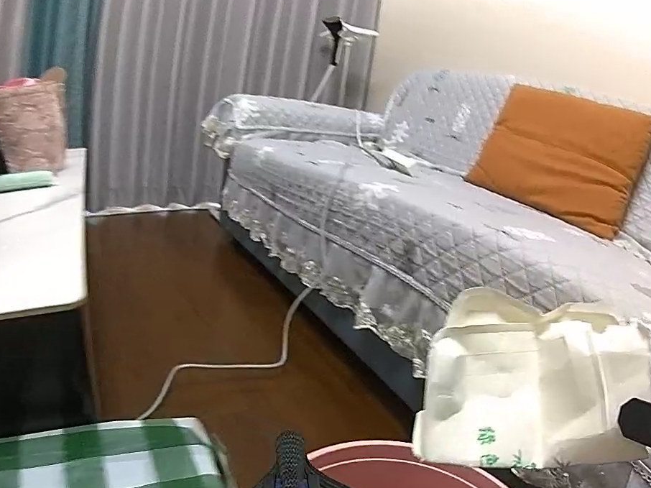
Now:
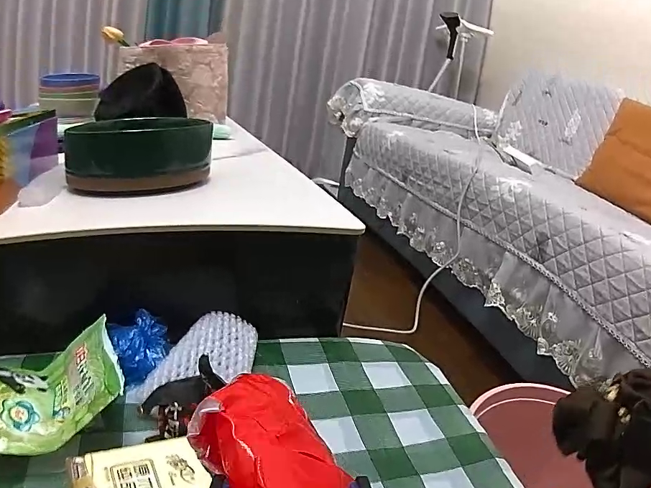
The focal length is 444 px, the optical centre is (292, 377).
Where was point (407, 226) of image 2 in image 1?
[278, 247]
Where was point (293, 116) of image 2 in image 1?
[174, 140]
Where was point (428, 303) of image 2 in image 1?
[304, 328]
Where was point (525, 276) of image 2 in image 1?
[396, 290]
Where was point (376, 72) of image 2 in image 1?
[258, 86]
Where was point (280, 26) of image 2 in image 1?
[158, 48]
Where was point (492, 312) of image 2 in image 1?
[365, 334]
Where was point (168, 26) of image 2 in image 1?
[44, 60]
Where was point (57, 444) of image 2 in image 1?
out of view
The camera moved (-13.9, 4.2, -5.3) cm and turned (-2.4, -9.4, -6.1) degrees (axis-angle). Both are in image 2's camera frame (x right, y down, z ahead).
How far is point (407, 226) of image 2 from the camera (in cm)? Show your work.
In image 1: (278, 247)
Lens distortion: too large to triangulate
Depth ≈ 120.3 cm
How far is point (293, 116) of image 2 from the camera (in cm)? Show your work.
In image 1: (174, 140)
Lens distortion: too large to triangulate
Depth ≈ 192.0 cm
